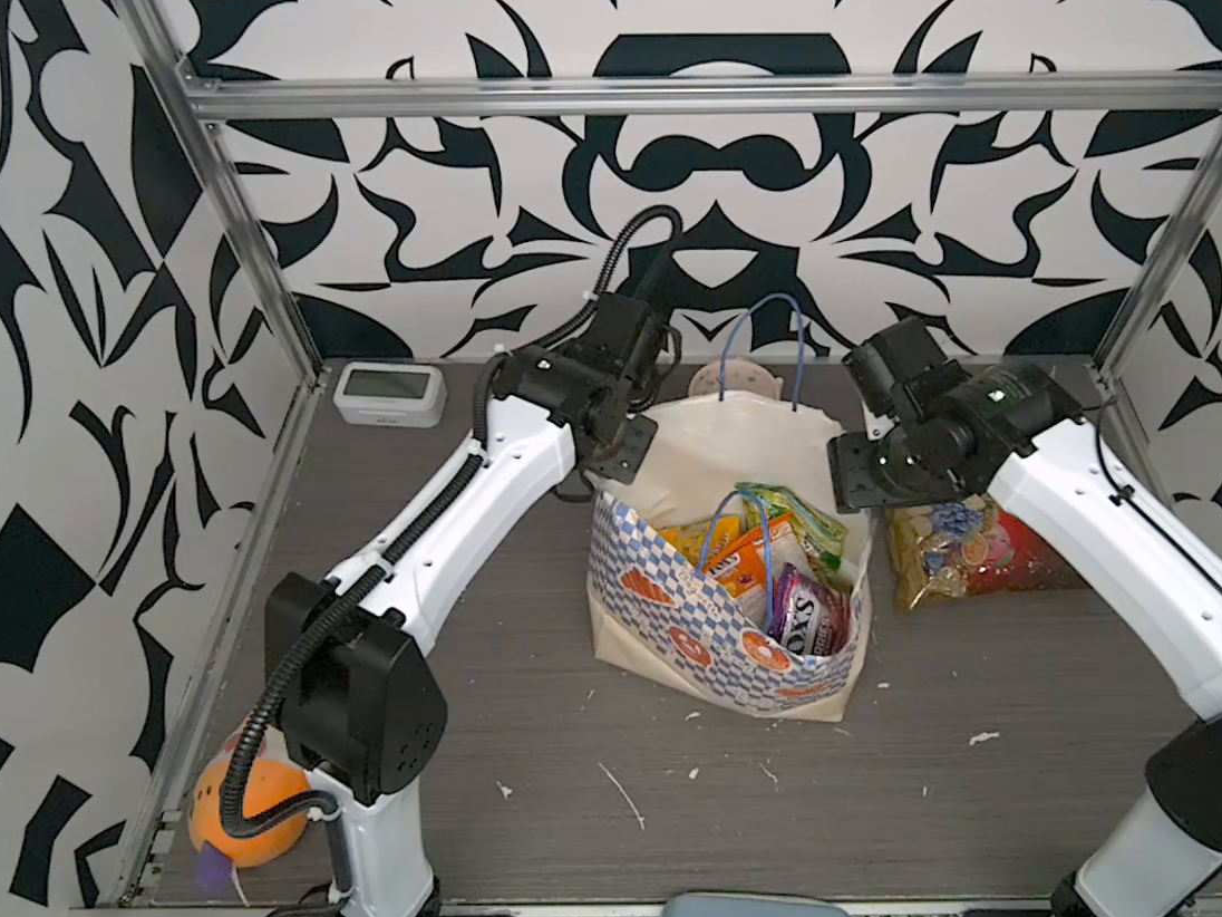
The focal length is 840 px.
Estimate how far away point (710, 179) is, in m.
1.055
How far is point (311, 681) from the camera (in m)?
0.502
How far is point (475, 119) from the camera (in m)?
0.992
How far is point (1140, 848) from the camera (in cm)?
58.2
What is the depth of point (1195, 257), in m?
1.101
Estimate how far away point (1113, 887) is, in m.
0.626
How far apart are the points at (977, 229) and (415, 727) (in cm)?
94.3
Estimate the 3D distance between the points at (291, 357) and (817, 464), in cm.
79.5
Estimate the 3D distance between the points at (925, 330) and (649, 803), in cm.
53.8
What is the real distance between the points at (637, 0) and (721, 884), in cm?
89.3
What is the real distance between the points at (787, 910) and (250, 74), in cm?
102.0
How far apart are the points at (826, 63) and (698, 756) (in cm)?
76.6
